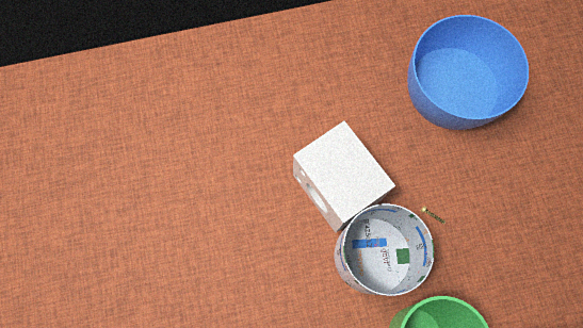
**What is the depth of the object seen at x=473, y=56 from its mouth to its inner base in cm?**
5.8

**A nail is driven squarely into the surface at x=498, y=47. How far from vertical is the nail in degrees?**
82

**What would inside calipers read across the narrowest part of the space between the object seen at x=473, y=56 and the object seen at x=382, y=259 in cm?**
13.3

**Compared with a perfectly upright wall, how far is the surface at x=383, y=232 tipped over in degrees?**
90

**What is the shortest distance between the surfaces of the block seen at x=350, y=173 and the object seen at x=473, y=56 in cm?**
10.2

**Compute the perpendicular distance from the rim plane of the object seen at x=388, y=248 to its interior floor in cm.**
8.5

